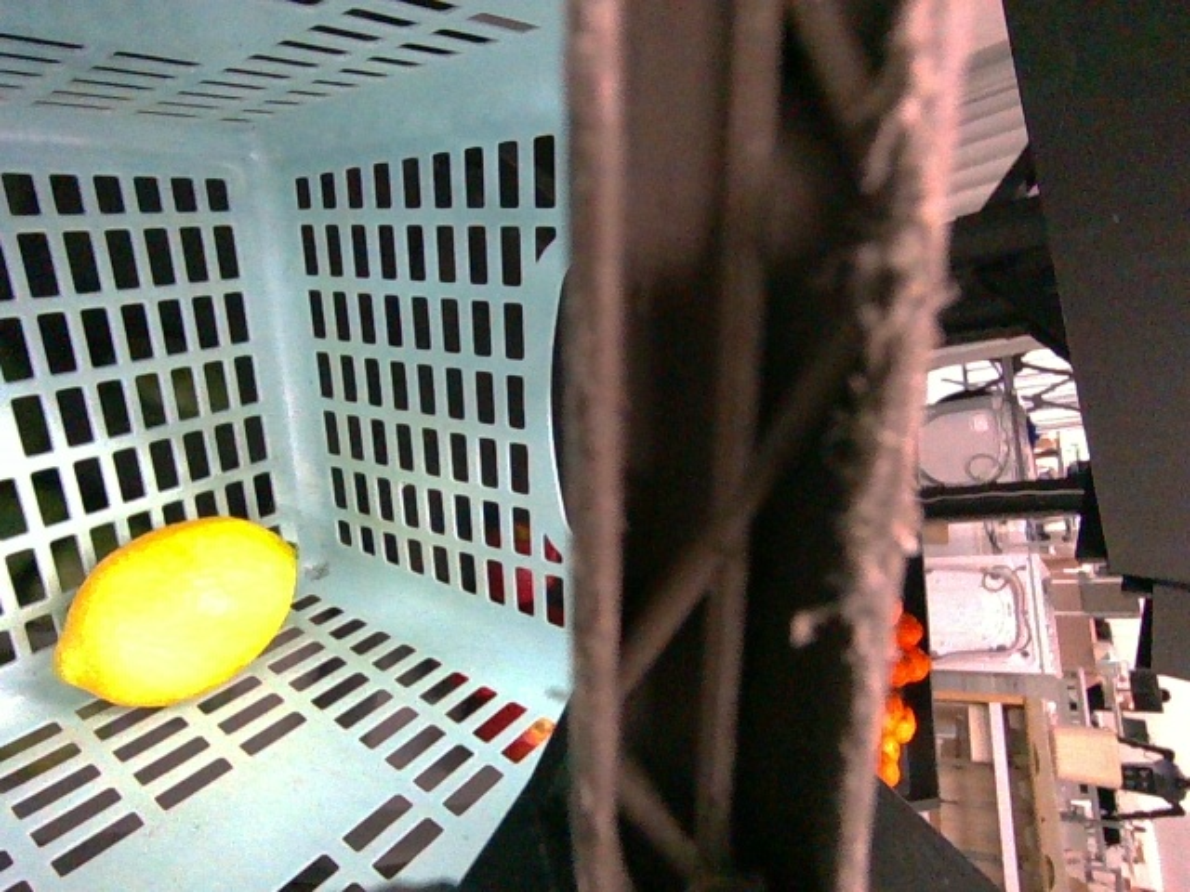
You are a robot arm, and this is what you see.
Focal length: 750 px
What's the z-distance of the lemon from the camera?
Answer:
Depth: 26.4cm.
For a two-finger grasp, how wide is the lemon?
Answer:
The lemon: about 6.7cm.
